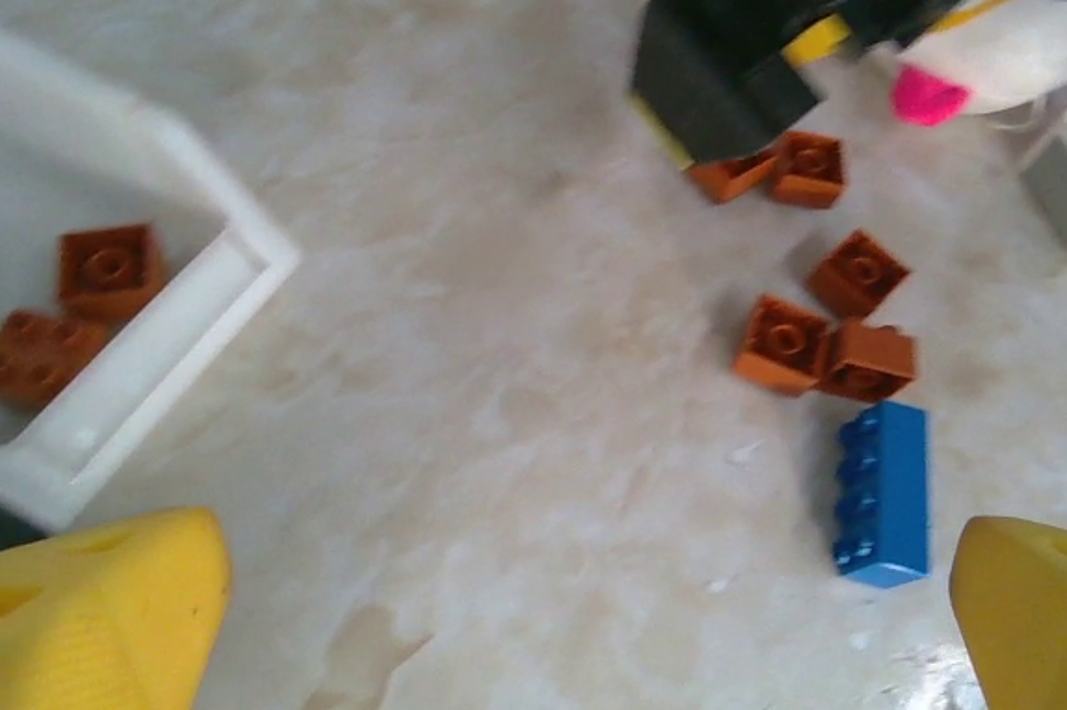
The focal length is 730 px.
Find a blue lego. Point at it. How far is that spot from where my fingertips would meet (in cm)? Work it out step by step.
Where the fingertips would meet: pixel (588, 551), depth: about 9.4 cm
Blue lego: pixel (882, 512), depth: about 26.1 cm
Ahead = object depth - fingertip depth = 26.1 - 9.4 = 16.7 cm
Right of the fingertips: about 10.7 cm
Down from the fingertips: about 4.7 cm
Distance = sqrt(ahead^2 + right^2 + down^2) = sqrt(16.7^2 + 10.7^2 + 4.7^2) = 20.4 cm
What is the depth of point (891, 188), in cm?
38.5
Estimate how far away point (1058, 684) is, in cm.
7.5
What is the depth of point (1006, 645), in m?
0.084
